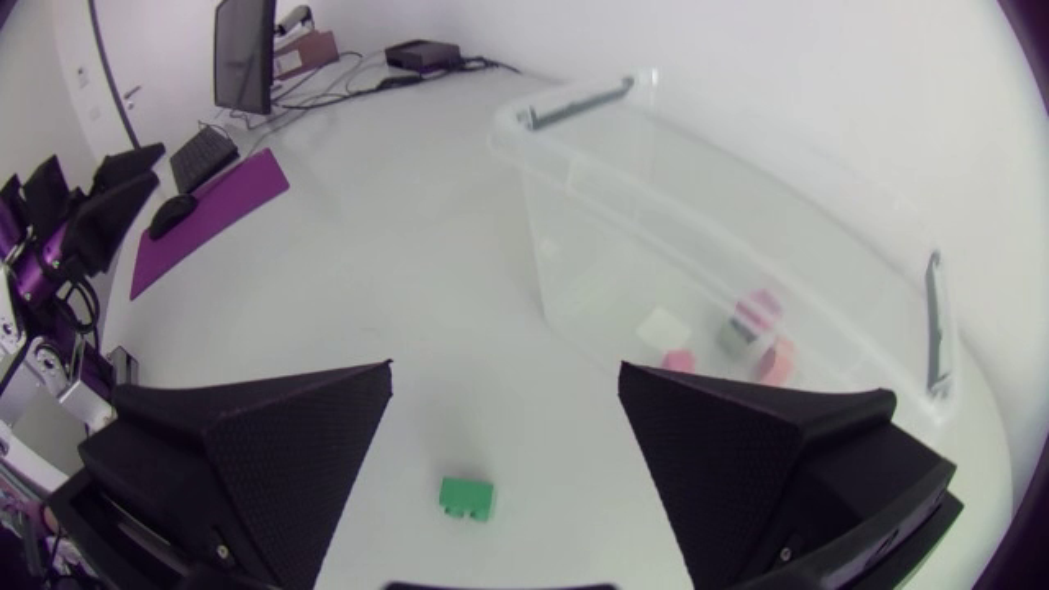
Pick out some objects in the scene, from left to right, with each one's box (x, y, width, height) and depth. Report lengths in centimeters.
1. purple mouse pad: [129, 149, 161, 151], 54.6 cm
2. black monitor: [213, 0, 62, 115], 62.2 cm
3. green block: [439, 477, 54, 44], 19.9 cm
4. pink block: [736, 288, 46, 45], 12.4 cm
5. pink block: [756, 338, 39, 49], 14.2 cm

